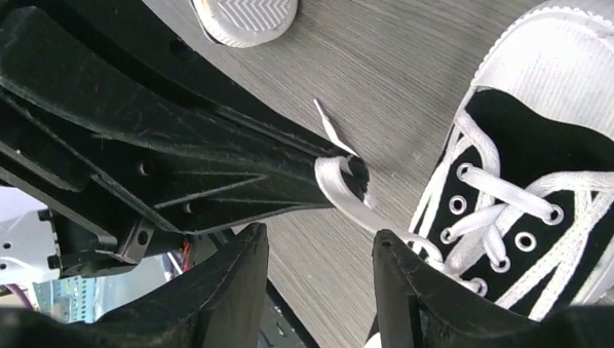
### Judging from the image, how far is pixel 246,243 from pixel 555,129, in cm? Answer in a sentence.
I get 13.6 centimetres.

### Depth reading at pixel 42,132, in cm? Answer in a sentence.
The depth is 13.6 centimetres.

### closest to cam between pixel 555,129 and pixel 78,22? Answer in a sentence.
The nearer one is pixel 78,22.

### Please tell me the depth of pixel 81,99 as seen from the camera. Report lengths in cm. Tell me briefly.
Somewhere near 12.8 centimetres.

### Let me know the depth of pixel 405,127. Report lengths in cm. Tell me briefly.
28.5 centimetres, roughly.

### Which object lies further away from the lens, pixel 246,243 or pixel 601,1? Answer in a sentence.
Pixel 601,1 sits farther back.

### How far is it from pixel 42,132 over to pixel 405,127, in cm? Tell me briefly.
Somewhere around 20.6 centimetres.

